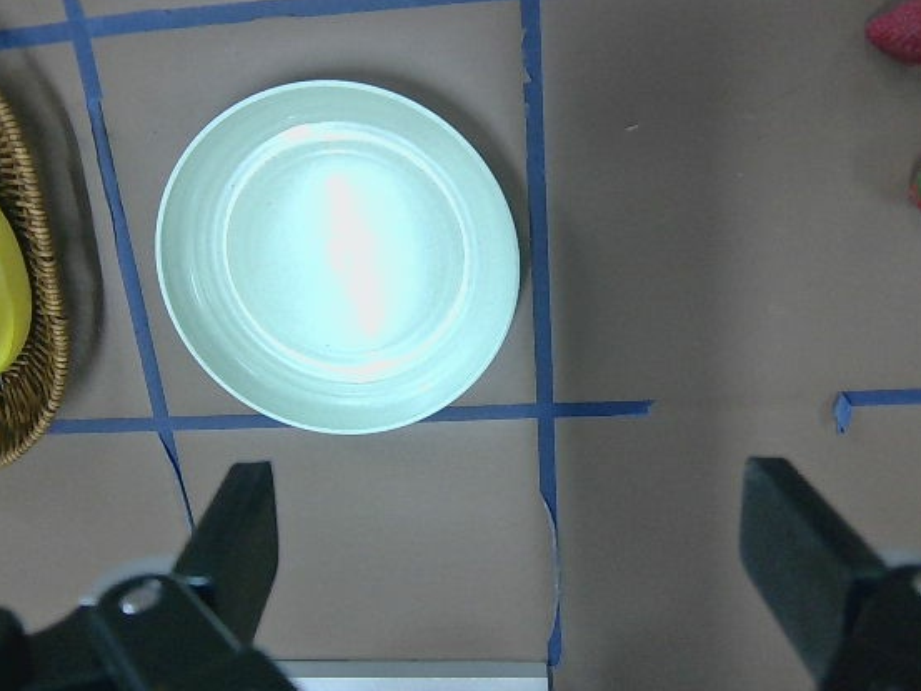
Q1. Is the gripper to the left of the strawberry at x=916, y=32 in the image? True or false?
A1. true

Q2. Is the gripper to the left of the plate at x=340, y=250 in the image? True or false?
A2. false

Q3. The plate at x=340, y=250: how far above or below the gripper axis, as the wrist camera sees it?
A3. up: 0.3 cm

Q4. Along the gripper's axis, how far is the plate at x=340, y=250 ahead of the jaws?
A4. about 27.7 cm

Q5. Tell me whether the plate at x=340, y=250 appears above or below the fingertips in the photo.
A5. above

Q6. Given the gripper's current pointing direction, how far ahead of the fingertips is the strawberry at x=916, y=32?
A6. about 23.1 cm

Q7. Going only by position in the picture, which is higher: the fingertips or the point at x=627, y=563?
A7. the fingertips

